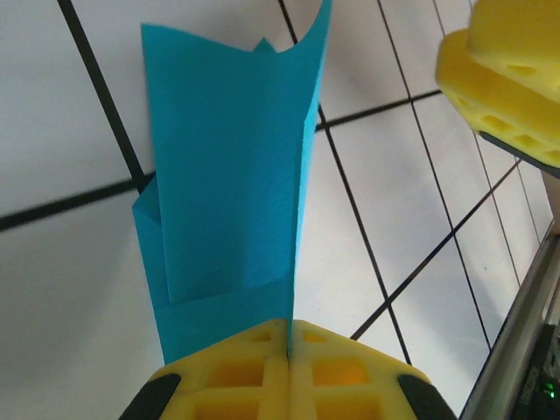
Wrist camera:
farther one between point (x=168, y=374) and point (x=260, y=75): point (x=260, y=75)
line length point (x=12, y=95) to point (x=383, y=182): 17.4 centimeters
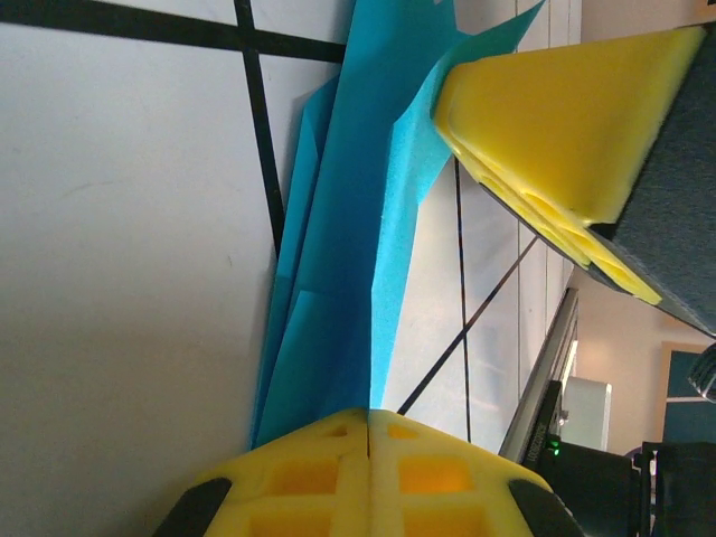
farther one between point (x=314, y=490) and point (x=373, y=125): point (x=373, y=125)
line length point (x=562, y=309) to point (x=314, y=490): 48.6 centimeters
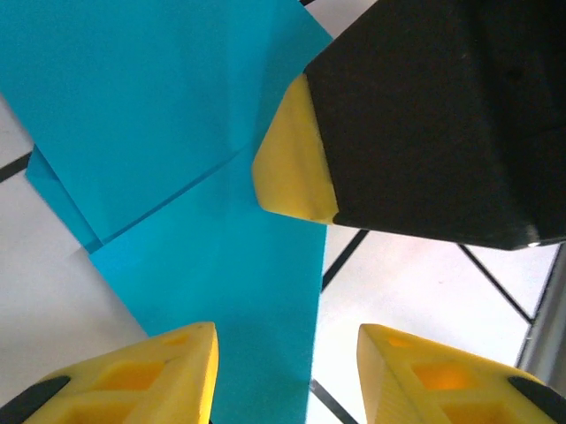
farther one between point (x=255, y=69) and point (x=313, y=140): point (x=255, y=69)
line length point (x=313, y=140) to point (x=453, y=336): 12.5 centimeters
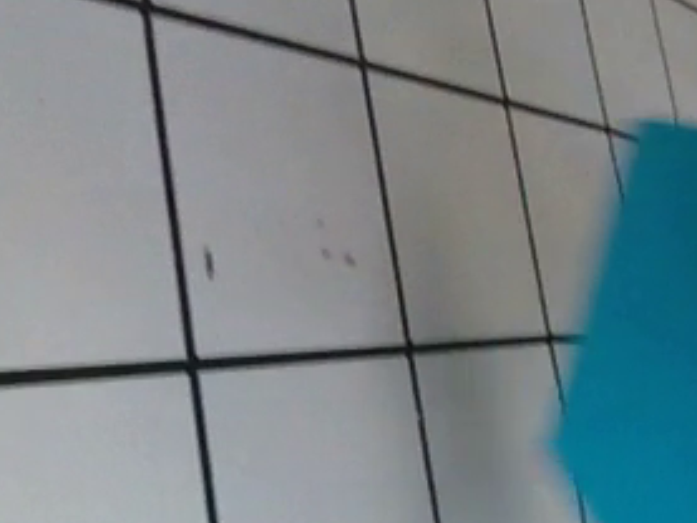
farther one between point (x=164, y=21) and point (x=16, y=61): point (x=164, y=21)
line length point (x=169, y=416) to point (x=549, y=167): 25.6 centimeters
